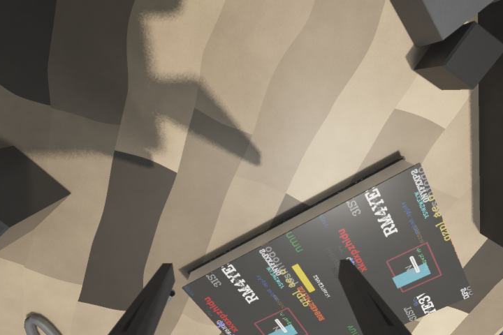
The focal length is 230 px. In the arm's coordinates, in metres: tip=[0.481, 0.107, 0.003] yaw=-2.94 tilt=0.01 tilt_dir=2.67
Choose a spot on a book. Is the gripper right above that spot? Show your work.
Book: pixel (311, 248)
Where the gripper would land: (254, 187)
Offset right in the picture ≈ 0.040 m
Offset up in the picture ≈ -0.041 m
Picture right, in the arm's axes = (cos(yaw), sin(yaw)) = (cos(-2.94), sin(-2.94)) = (-0.980, -0.200)
Picture up, in the arm's axes = (-sin(yaw), cos(yaw)) = (0.200, -0.980)
Move = offset right × picture right + offset up × picture up = 0.040 × (-0.980, -0.200) + (-0.041) × (0.200, -0.980) = (-0.047, 0.032) m
New position = tip + move = (0.481, 0.107) + (-0.047, 0.032) = (0.434, 0.139) m
Distance to move = √((-0.047)² + 0.032²) = 0.057 m
Lined up (within 0.02 m)? 0.057 ≥ 0.02, so no
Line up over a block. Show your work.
Block: pixel (460, 58)
Where the gripper would land: (254, 187)
Offset right in the picture ≈ 0.109 m
Offset up in the picture ≈ 0.081 m
Picture right, in the arm's axes = (cos(yaw), sin(yaw)) = (cos(-2.94), sin(-2.94)) = (-0.980, -0.200)
Picture up, in the arm's axes = (-sin(yaw), cos(yaw)) = (0.200, -0.980)
Move = offset right × picture right + offset up × picture up = 0.109 × (-0.980, -0.200) + 0.081 × (0.200, -0.980) = (-0.091, -0.101) m
New position = tip + move = (0.481, 0.107) + (-0.091, -0.101) = (0.390, 0.006) m
Distance to move = √((-0.091)² + (-0.101)²) = 0.136 m
Lined up before the move (within 0.02 m)? 0.136 ≥ 0.02, so no
